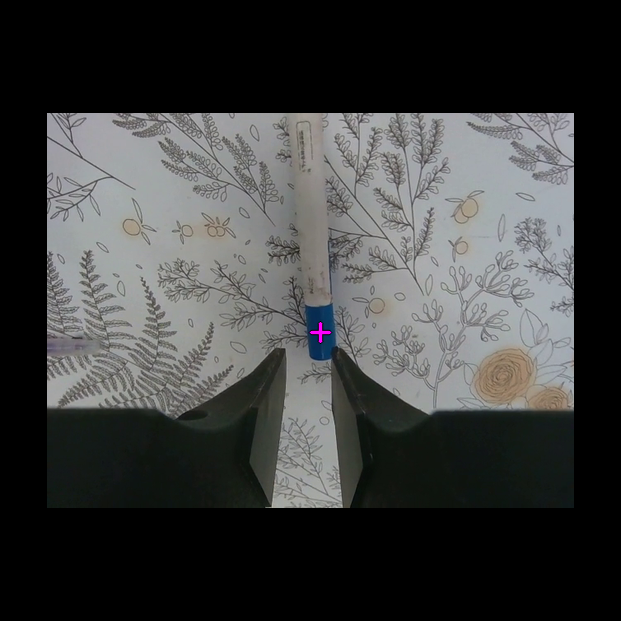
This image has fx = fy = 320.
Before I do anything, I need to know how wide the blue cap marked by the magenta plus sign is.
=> 15 mm
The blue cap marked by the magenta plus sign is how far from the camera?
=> 172 mm
